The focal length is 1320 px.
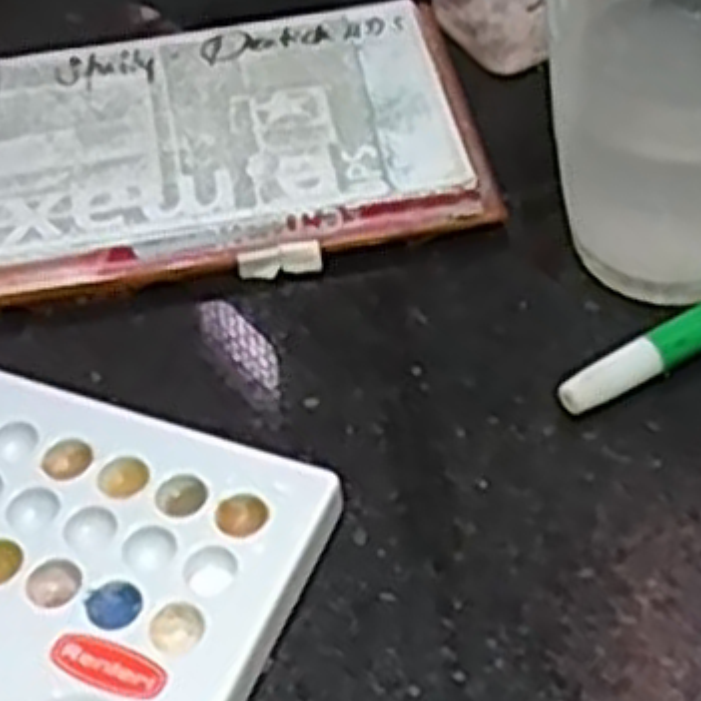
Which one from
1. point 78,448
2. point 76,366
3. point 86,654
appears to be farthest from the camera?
point 76,366

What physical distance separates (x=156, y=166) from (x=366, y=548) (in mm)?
119

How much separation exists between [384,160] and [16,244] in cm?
9.3

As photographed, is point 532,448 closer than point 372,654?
No

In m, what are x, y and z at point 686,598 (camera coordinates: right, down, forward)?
(0.065, 0.048, 0.260)

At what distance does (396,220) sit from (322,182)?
0.068 feet

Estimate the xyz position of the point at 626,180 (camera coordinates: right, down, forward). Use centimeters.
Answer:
(6.0, -3.7, 28.6)

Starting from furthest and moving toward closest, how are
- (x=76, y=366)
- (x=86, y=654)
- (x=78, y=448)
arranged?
(x=76, y=366) > (x=78, y=448) > (x=86, y=654)

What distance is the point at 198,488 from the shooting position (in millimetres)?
272

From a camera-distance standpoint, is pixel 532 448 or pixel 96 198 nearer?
pixel 532 448

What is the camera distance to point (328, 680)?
254 millimetres

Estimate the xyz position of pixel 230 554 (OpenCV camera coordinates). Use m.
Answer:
(-0.023, 0.040, 0.261)

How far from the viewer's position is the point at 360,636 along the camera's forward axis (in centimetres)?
26.0

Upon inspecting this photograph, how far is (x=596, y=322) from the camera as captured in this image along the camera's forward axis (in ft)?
1.01

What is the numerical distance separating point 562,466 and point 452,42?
0.15 metres

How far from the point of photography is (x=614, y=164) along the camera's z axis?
0.938 ft

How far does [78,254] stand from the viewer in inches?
12.60

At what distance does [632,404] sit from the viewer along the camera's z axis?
0.29 m

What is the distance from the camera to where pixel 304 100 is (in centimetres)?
34.8

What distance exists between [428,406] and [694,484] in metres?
0.06

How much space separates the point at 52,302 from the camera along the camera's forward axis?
1.055 feet

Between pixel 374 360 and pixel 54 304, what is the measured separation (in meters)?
0.08

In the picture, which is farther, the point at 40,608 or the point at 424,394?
the point at 424,394
